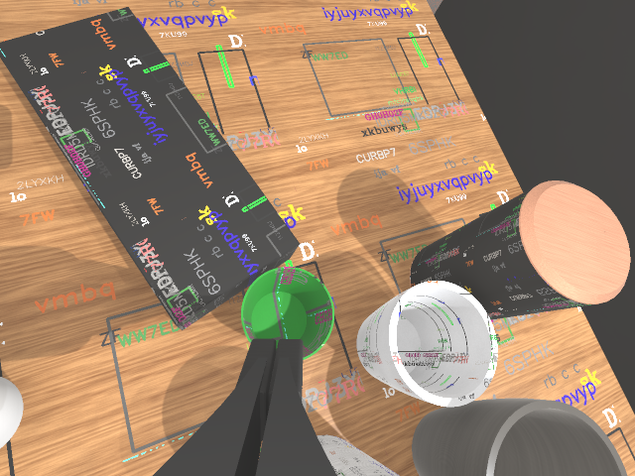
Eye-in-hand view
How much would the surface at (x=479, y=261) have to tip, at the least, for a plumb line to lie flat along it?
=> 0 degrees
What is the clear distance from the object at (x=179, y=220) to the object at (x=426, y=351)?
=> 0.065 m
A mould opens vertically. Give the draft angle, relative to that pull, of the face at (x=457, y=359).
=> 6 degrees
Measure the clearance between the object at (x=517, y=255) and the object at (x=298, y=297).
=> 0.077 m
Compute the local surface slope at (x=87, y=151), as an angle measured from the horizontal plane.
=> 0 degrees
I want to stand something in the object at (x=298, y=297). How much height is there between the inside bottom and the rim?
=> 0.037 m
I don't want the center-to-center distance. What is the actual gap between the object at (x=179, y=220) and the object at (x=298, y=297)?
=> 0.004 m
